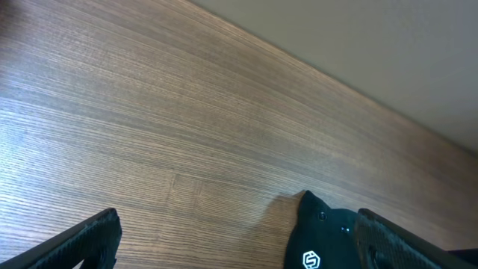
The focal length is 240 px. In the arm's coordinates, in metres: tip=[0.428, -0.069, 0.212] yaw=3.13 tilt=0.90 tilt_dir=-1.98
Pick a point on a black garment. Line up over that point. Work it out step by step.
Black garment: at (321, 239)
Going straight down, the gripper lands at: (153, 221)
Gap right in the picture ≈ 0.242 m
Gap up in the picture ≈ -0.021 m
Picture right, in the arm's axes = (cos(yaw), sin(yaw)) = (cos(3.13), sin(3.13)) = (-1.000, 0.012)
Picture up, in the arm's axes = (-sin(yaw), cos(yaw)) = (-0.012, -1.000)
Move = gap right * picture right + gap up * picture up = 0.242 * (-1.000, 0.012) + (-0.021) * (-0.012, -1.000) = (-0.242, 0.024) m
Target = tip + move = (0.428, -0.069) + (-0.242, 0.024) = (0.186, -0.045) m
Distance to move = sqrt((-0.242)^2 + 0.024^2) = 0.243 m
Lined up to begin with (within 0.02 m)? 0.243 >= 0.02, so no
